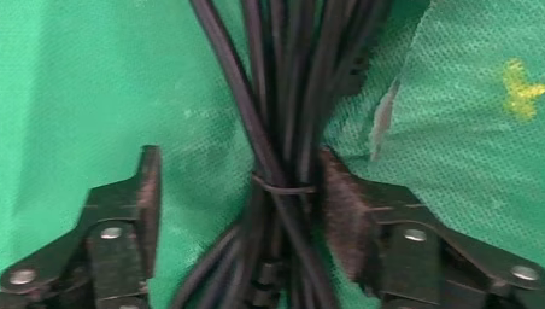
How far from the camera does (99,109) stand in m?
0.172

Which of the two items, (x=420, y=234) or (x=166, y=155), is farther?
(x=166, y=155)

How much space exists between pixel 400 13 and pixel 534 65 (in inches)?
1.50

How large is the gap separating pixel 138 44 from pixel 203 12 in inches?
1.11

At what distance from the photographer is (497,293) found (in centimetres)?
11.0

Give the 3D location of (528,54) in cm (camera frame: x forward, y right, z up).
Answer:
(15.2, 6.9, 2.7)

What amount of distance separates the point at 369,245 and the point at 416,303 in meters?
0.030

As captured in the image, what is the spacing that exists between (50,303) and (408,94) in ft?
0.369

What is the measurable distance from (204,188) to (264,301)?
4.1 cm

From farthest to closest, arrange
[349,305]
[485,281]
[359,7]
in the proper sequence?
[349,305] → [359,7] → [485,281]

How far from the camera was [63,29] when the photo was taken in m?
0.168

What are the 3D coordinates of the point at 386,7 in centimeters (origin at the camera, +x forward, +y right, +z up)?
(14.6, 3.0, 3.9)

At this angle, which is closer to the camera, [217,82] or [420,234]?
[420,234]

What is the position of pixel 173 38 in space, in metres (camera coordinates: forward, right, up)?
(0.163, -0.032, 0.037)

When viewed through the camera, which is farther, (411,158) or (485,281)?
(411,158)

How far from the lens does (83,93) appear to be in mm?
172

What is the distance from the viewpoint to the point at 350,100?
162mm

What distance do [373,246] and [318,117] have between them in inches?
1.60

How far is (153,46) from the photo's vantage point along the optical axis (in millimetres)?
164

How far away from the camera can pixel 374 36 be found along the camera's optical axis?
0.149m

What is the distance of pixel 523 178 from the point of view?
0.521ft

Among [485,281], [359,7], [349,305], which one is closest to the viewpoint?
[485,281]

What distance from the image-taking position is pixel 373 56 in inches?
6.21
